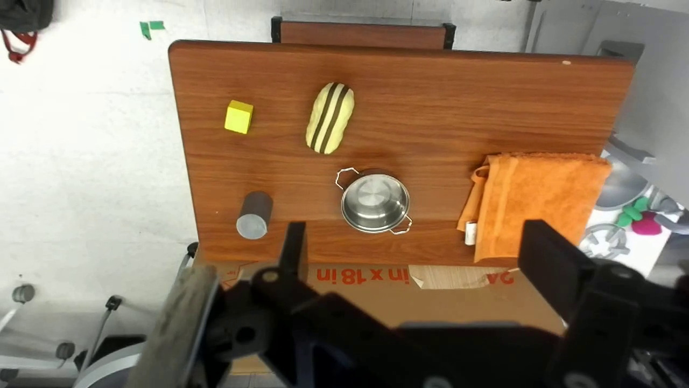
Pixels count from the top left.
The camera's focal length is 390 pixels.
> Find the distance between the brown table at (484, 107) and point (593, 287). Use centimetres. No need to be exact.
47 centimeters
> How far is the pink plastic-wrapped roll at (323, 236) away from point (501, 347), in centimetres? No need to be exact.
pink plastic-wrapped roll not found
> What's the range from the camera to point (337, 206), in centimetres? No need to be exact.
61 centimeters
